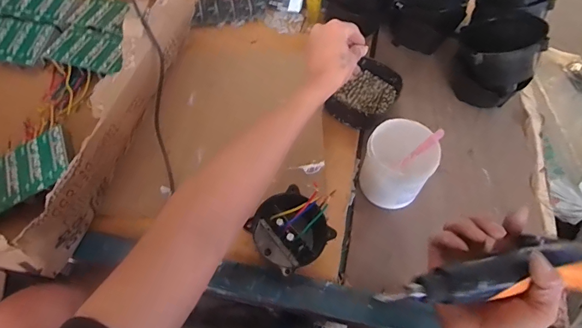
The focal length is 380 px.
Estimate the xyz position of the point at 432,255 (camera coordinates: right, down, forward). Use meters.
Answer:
(0.146, 0.094, 0.396)

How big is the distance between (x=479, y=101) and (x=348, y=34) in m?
0.29

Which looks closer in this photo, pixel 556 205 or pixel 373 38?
pixel 373 38

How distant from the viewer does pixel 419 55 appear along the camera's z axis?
0.77 meters

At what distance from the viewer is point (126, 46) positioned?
53.1 centimetres

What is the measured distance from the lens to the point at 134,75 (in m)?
0.54

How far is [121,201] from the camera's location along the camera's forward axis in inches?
22.74

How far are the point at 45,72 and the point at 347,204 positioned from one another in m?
0.52

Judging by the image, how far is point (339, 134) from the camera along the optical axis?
0.65 meters

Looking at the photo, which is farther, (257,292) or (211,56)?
(211,56)

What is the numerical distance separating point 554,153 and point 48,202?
55.84 inches

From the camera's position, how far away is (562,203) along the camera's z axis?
4.115ft

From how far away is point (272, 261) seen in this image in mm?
526

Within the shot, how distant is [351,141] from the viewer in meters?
0.65

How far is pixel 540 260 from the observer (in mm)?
336

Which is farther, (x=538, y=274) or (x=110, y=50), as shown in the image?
(x=110, y=50)

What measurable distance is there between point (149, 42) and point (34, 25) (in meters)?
0.23

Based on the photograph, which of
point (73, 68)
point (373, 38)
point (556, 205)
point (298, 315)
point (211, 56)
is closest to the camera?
point (73, 68)

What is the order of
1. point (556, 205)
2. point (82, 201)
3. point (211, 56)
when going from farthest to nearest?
point (556, 205)
point (211, 56)
point (82, 201)

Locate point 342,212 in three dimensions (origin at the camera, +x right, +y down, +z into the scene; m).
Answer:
(0.078, 0.074, 0.582)

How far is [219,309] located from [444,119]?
0.84m

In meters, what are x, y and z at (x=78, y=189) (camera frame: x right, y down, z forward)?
(-0.260, 0.032, 0.472)

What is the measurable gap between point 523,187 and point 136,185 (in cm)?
62.0
